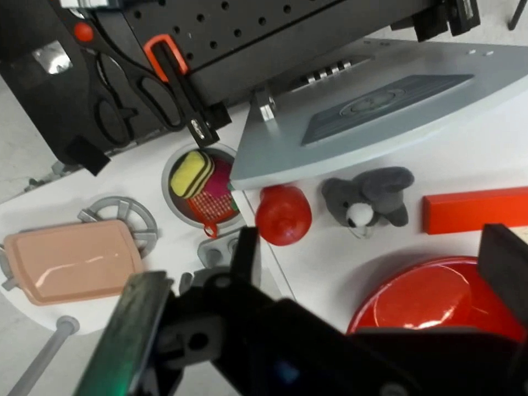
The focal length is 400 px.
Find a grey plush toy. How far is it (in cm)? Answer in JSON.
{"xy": [369, 198], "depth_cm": 27.9}
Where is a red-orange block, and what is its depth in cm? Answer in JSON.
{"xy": [484, 210], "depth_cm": 31.2}
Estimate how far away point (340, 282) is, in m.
0.343
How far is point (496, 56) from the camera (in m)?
0.320
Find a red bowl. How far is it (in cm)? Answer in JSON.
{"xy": [421, 291], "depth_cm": 35.0}
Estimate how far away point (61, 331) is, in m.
0.783
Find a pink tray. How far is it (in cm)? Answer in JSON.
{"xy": [73, 261], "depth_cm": 73.1}
